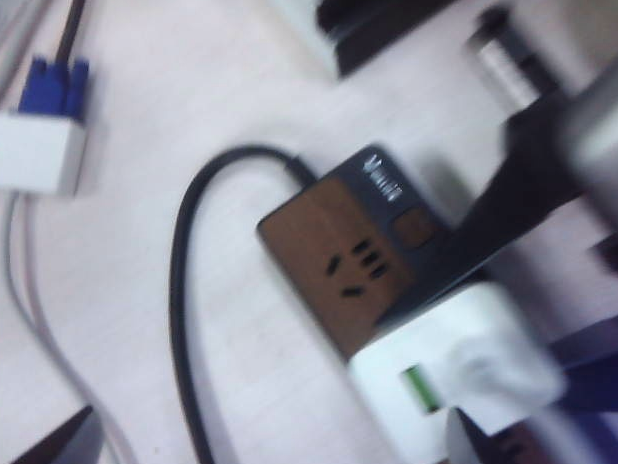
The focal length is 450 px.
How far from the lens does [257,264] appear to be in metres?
0.230

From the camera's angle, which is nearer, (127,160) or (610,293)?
(610,293)

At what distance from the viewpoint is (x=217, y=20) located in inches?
10.10

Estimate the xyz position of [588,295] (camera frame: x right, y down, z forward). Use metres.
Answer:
(0.130, 0.030, 0.211)

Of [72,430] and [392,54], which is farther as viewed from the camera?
[392,54]

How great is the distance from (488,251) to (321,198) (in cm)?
8.2

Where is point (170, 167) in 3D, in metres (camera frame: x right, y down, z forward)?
(-0.074, -0.034, 0.243)

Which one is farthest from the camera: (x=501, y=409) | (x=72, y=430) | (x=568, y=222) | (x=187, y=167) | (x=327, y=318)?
(x=187, y=167)

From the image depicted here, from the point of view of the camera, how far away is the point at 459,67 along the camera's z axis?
23.8cm

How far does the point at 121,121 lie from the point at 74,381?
5.41 inches

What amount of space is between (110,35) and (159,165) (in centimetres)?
8.5

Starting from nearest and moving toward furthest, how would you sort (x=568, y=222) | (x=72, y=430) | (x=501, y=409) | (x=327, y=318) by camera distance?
(x=72, y=430) → (x=501, y=409) → (x=327, y=318) → (x=568, y=222)

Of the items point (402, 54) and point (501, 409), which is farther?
point (402, 54)

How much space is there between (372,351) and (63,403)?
0.597ft

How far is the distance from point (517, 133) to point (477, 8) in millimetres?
153

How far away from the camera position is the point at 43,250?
9.54 inches

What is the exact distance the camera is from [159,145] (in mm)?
246

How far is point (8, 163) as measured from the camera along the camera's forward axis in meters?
0.236

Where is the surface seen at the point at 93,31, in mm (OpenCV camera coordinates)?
(-123, -115, 263)

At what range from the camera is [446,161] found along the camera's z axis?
229 millimetres

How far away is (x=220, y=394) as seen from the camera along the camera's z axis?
0.724 ft

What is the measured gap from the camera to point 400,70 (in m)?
0.241

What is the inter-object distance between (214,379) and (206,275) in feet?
0.167
